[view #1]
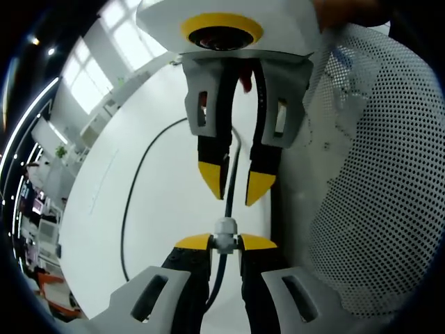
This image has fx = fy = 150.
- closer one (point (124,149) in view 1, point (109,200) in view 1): point (109,200) in view 1
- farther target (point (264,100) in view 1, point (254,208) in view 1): point (254,208) in view 1
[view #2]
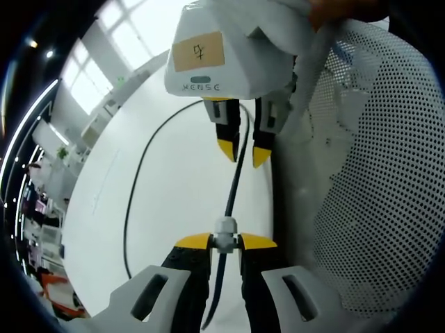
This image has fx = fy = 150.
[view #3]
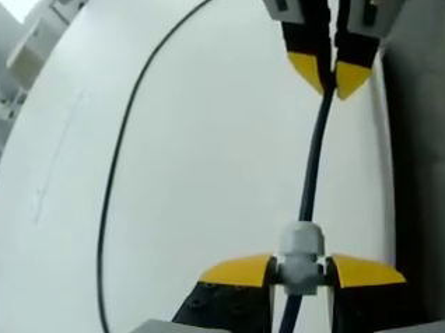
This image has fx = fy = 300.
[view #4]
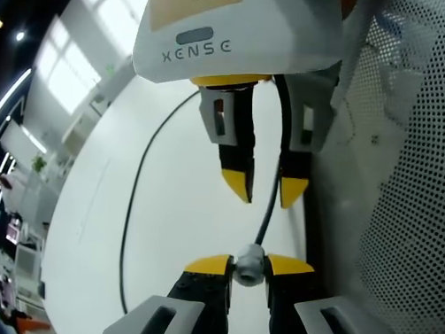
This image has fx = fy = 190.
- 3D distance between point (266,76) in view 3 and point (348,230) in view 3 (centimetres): 18
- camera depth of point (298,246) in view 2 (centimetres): 16
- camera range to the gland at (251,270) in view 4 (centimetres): 11
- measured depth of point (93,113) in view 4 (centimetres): 250
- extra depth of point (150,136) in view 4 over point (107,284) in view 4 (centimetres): 21
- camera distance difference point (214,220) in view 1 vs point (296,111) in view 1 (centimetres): 14
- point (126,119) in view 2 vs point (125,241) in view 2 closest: point (125,241) in view 2
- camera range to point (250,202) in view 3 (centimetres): 25
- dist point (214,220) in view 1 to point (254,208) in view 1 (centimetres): 6
